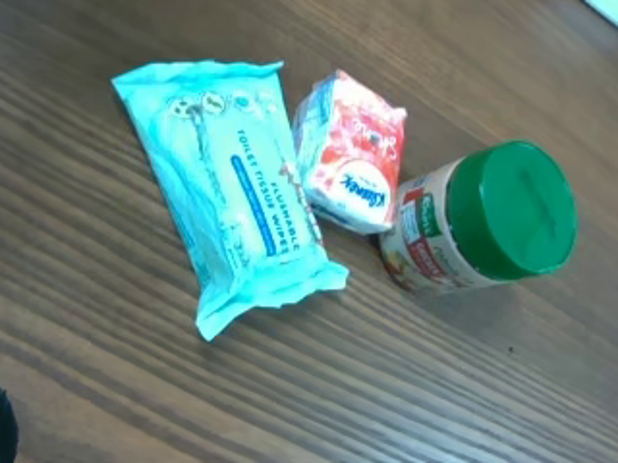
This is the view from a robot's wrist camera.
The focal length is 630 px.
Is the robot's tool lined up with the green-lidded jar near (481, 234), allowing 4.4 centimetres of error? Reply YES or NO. NO
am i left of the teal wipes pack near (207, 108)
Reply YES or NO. NO
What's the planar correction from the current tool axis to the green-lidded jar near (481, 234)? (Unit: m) right by 0.065 metres and down by 0.071 metres
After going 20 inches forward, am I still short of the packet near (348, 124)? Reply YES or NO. NO
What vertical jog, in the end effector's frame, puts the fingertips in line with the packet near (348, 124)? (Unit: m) down by 0.038 metres
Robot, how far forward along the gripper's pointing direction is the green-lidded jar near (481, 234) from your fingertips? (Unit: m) 0.177 metres
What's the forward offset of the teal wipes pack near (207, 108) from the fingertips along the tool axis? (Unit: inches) 7.9 inches
